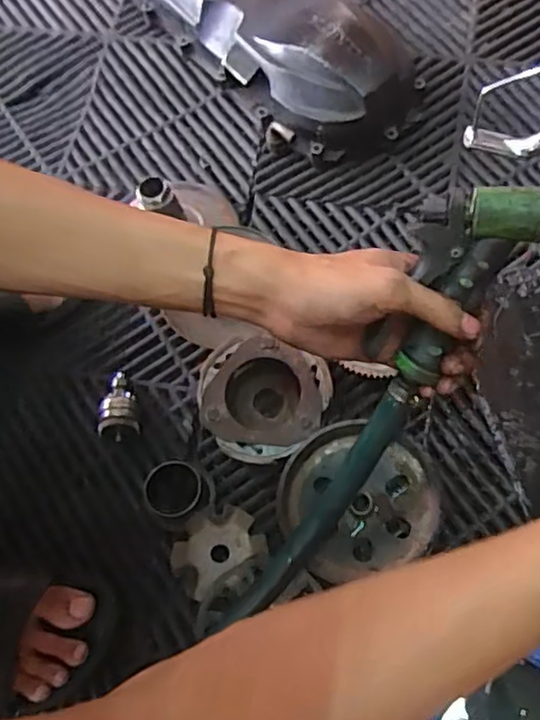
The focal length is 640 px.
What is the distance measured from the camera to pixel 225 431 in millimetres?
544

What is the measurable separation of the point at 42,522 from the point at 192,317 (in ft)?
0.718

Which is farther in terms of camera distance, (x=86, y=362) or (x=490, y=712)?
(x=86, y=362)

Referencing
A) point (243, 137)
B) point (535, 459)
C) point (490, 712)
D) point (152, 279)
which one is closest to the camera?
point (152, 279)

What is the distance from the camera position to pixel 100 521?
0.561 m

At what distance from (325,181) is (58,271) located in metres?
0.351

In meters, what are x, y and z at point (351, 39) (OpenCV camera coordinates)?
(0.082, -0.303, 0.629)

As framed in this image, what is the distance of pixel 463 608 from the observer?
0.255m

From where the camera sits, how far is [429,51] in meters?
0.709

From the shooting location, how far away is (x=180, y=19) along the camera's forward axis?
2.352ft

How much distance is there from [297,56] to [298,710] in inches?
22.57

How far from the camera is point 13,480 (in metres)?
0.598

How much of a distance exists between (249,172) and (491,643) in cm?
54.3

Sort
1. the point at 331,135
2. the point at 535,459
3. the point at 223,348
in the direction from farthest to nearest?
the point at 331,135 → the point at 223,348 → the point at 535,459

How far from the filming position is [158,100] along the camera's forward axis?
2.456 ft

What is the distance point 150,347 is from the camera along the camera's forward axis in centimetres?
62.3

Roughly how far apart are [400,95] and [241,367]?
31.5 centimetres

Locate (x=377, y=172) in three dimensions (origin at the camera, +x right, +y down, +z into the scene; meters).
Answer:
(0.112, -0.189, 0.660)

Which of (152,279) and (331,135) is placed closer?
(152,279)

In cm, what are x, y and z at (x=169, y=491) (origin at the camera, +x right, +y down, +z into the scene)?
(-7.9, 10.9, 53.1)

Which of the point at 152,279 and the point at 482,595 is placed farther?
the point at 152,279

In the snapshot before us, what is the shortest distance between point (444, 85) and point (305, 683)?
63.0 centimetres

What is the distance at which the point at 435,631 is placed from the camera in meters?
0.251
